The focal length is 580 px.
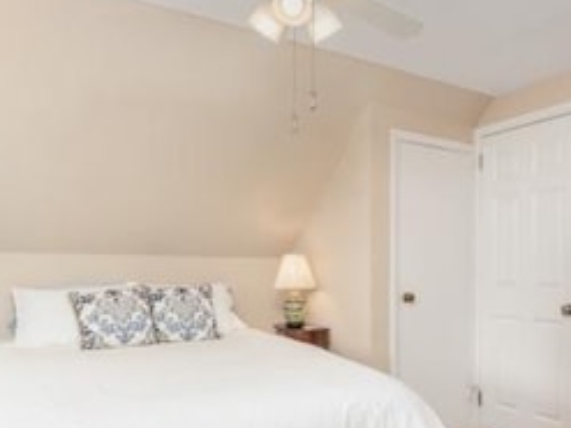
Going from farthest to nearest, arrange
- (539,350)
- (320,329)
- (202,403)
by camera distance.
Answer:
(320,329), (539,350), (202,403)

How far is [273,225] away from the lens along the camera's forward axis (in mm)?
4220

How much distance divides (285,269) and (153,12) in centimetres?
180

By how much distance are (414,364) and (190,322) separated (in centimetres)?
137

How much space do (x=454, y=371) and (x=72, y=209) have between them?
2506mm

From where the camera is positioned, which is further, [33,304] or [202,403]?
[33,304]

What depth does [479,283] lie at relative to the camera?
146 inches

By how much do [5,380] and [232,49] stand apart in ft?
6.03

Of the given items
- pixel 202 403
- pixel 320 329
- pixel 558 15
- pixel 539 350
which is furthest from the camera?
pixel 320 329

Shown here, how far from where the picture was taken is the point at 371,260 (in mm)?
3512

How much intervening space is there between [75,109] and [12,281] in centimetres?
118

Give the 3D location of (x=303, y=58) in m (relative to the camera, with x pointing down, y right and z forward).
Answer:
(-0.81, 0.15, 3.32)

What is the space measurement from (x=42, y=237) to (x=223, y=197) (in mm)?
1026

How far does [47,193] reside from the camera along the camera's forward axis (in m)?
3.61

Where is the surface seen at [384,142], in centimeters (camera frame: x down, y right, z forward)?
(-43, 64, 362)

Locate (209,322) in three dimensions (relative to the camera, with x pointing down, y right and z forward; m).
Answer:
(0.64, -0.40, 3.49)

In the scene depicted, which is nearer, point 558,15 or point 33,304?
point 558,15

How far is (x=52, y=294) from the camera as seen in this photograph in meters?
3.56

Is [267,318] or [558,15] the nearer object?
[558,15]

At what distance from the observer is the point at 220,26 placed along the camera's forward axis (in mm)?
3119

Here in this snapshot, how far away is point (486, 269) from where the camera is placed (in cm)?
366

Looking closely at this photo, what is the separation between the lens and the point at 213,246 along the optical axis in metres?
4.19

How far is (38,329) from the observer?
340cm
